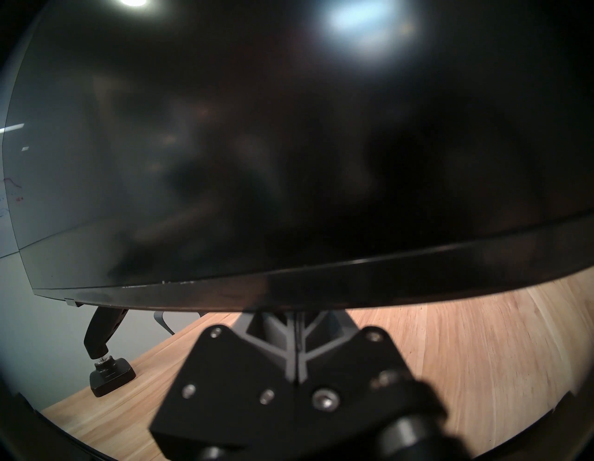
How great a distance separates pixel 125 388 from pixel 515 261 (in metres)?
0.578

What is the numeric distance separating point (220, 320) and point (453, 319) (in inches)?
20.92

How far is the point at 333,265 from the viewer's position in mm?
61

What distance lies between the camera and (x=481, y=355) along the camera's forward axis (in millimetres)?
224

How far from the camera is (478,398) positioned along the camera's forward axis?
0.173 metres

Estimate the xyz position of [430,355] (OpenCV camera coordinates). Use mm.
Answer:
(178, 168, 263)

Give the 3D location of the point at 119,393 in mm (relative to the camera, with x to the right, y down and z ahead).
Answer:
(-333, 319, 339)

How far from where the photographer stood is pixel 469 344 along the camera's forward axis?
9.87 inches

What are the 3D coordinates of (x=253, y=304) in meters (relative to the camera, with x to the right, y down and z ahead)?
(-0.014, 0.027, 0.078)

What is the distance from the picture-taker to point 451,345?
26.4 cm

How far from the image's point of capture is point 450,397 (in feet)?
0.627

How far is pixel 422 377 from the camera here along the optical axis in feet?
0.771

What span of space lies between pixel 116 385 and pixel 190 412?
53.1 cm

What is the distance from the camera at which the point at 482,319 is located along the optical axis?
283mm

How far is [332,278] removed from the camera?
6.2cm
